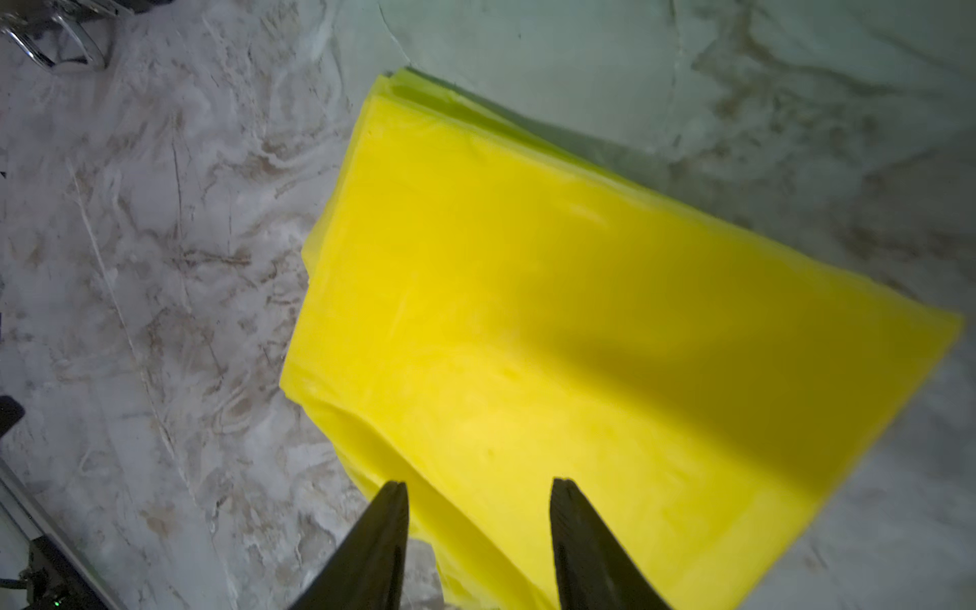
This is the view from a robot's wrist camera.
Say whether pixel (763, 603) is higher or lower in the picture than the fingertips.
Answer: lower
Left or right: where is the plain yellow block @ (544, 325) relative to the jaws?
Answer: right
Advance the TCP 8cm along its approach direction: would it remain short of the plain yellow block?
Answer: no
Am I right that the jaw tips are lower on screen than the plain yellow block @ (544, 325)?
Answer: yes
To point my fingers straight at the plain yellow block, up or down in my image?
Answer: up
